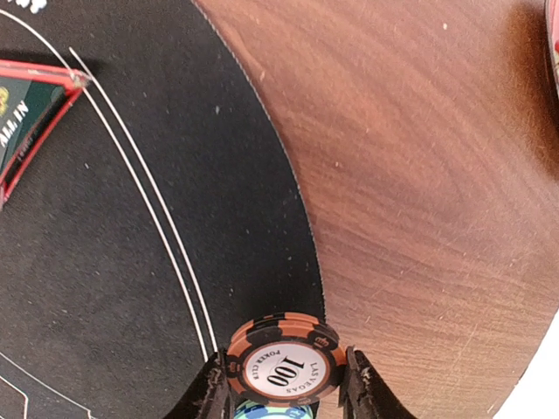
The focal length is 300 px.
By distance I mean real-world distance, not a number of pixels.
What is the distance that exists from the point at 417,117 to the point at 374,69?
0.028 m

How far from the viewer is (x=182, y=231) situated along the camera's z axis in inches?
3.98

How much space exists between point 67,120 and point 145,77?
0.034 m

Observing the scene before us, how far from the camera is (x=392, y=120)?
0.113 meters

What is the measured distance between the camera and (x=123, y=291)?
0.099 m

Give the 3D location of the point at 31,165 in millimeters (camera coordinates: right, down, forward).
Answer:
(-98, -16, 85)

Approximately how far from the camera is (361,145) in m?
0.112

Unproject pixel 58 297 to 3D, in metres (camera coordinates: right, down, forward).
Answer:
(-0.093, 0.037, 0.094)

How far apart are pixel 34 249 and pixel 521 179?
0.247 meters

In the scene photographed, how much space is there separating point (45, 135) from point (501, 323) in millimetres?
263

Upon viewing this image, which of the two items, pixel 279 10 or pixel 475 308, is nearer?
pixel 279 10

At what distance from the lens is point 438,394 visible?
145 millimetres

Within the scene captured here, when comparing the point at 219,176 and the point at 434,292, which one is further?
the point at 434,292

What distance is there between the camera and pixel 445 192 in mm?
123

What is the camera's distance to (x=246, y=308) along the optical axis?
109 millimetres

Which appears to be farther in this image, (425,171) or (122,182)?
(425,171)

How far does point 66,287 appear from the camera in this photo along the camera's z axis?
94mm

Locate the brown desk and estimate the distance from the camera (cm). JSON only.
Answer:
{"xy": [419, 192], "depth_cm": 12.0}

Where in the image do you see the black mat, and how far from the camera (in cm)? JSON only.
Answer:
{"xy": [105, 262], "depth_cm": 9.7}

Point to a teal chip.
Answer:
[266,410]
